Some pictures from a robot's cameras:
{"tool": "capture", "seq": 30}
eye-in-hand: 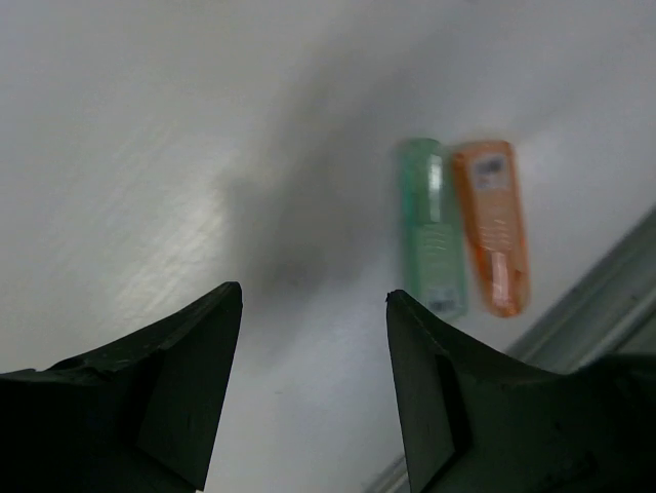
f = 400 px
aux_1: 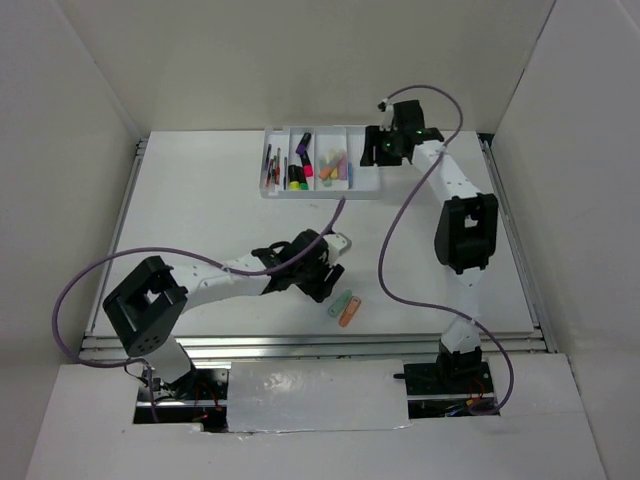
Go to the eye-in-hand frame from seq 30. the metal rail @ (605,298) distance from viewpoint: 8.4 inches
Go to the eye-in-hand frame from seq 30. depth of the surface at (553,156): 7.5 inches
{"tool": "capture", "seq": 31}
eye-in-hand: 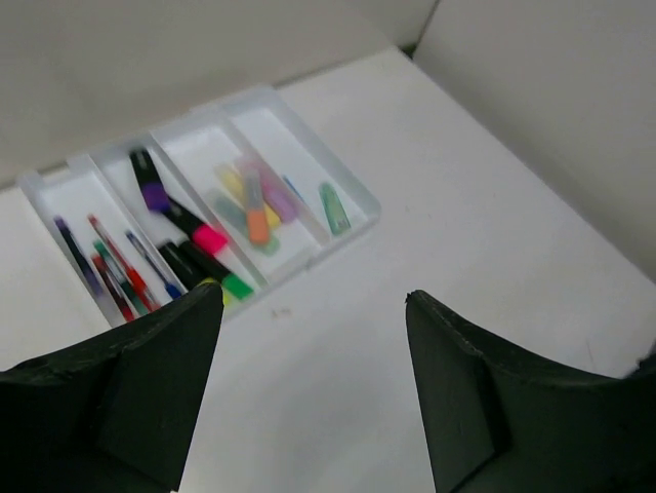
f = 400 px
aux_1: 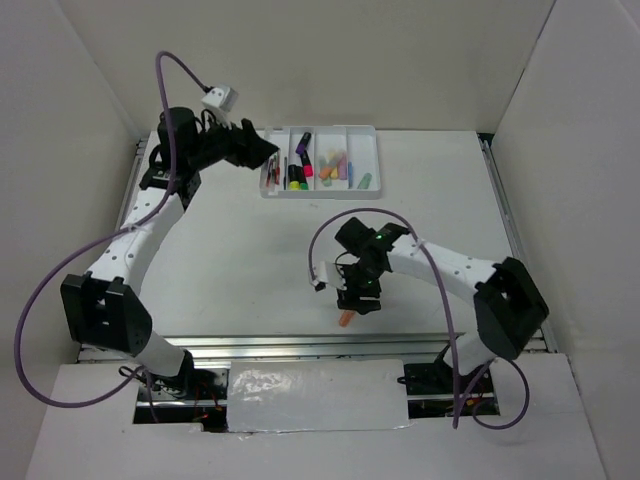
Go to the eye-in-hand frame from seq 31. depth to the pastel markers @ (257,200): 20.0 inches
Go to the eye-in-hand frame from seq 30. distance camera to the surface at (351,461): 8.6 inches
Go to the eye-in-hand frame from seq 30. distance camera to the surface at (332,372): 8.1 inches
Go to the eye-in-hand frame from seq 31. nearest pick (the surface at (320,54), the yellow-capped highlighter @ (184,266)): The yellow-capped highlighter @ (184,266)
